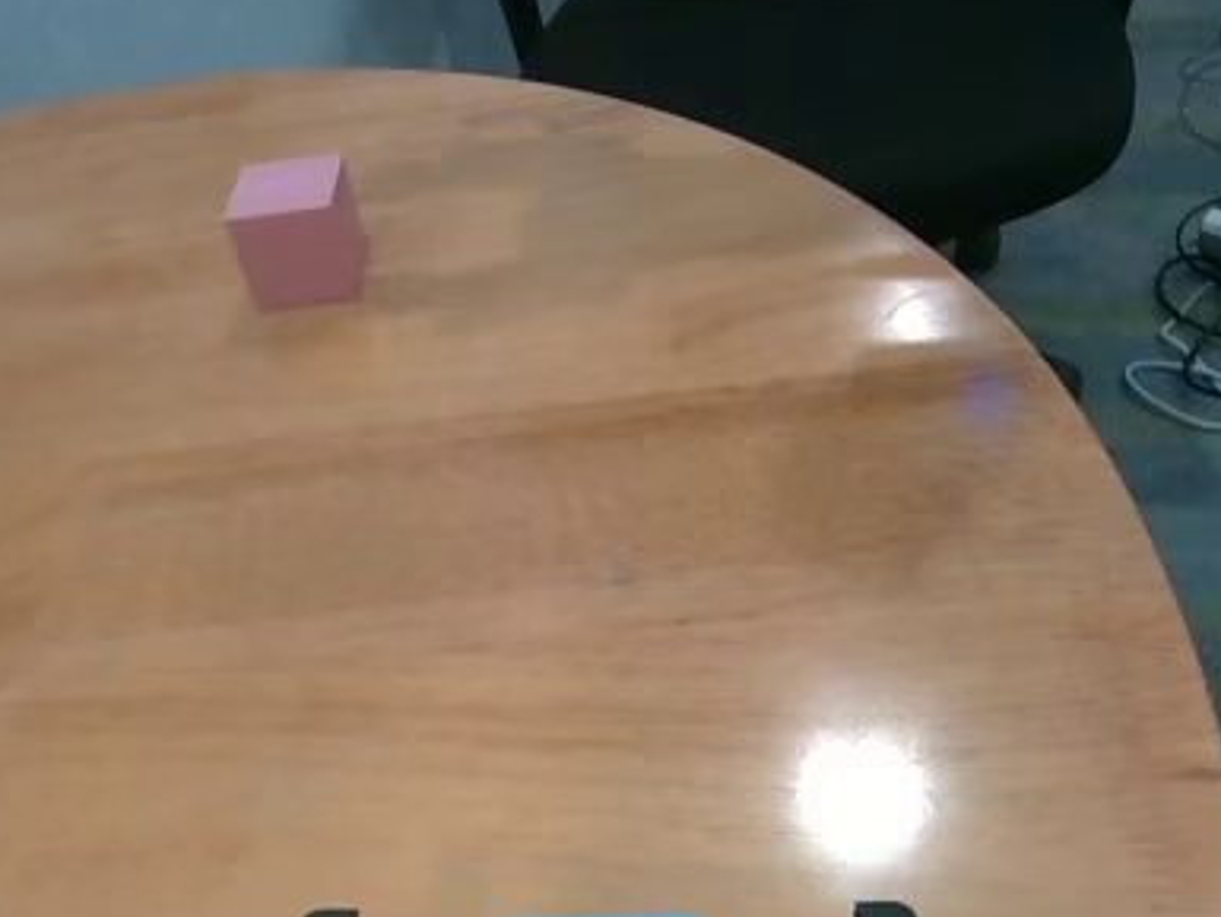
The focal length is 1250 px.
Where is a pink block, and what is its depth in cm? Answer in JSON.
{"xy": [293, 217], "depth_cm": 33.5}
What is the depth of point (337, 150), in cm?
42.1
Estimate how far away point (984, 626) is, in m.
0.239
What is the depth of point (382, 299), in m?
0.353
